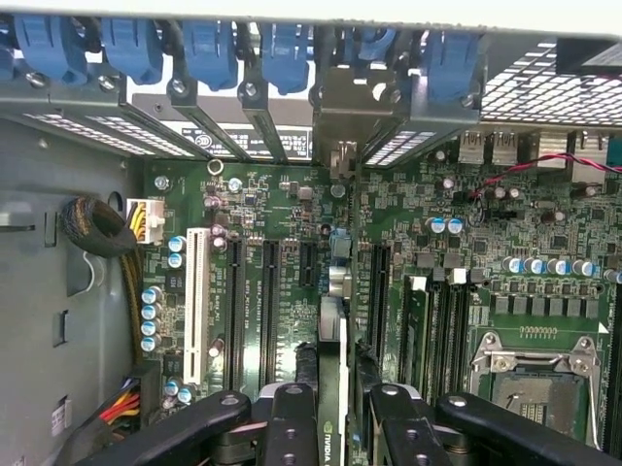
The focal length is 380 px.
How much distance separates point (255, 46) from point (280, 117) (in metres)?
0.024

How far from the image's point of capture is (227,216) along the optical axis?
218 mm

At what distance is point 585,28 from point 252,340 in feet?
0.653

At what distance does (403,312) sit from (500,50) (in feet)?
0.486

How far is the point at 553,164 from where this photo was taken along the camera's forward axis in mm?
189

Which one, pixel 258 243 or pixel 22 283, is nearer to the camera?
pixel 22 283

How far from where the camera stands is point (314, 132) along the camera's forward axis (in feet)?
0.459

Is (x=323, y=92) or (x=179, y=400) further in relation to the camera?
(x=179, y=400)

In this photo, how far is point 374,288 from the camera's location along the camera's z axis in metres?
0.218

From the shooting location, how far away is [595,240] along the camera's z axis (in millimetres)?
219

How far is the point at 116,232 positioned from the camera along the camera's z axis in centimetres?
17.6

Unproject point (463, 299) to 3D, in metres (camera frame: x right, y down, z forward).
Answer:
(0.087, 0.035, 0.217)

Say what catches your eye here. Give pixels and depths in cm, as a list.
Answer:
- motherboard [505, 223]: 21.8 cm
- blue clips [209, 49]: 9.3 cm

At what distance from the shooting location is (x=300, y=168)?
21.8cm

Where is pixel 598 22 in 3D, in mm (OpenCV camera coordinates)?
(51, -38, 67)

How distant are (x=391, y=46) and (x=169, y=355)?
197mm

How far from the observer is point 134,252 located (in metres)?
0.211

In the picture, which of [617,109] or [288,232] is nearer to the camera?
[617,109]
